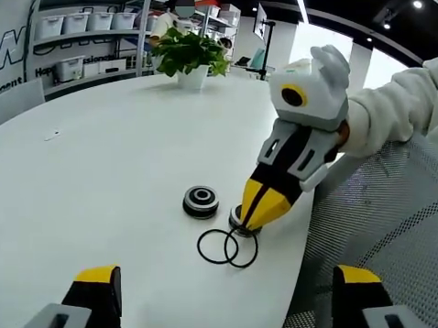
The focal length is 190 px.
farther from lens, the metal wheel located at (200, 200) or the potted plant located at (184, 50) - the potted plant
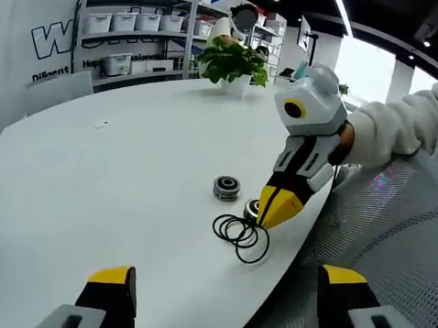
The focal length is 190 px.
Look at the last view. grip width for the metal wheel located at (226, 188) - 41 millimetres
